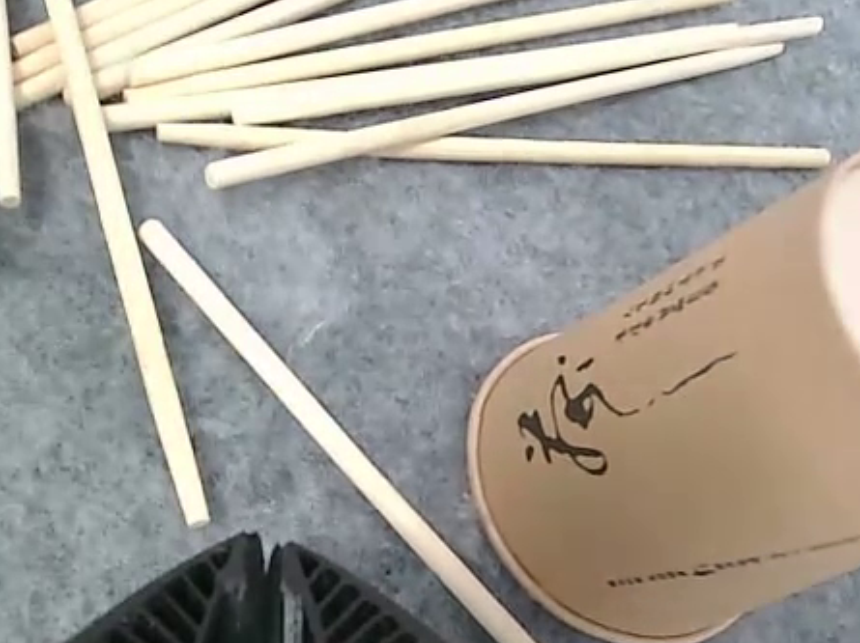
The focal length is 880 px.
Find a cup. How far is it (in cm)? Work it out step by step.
Location: (721, 437)
Edges: (669, 271), (841, 573)
Size in the image = √((841 - 669)² + (573 - 271)²) = 348 px
Actual size ≈ 5.2 cm
Distance = focal length × actual size / size in the image = 880 × 5.2 / 348 = 13.1 cm
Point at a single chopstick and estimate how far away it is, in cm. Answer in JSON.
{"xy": [337, 437], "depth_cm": 17.6}
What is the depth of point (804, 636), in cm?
19.3
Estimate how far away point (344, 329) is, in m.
0.189
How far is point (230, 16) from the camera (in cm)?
20.0
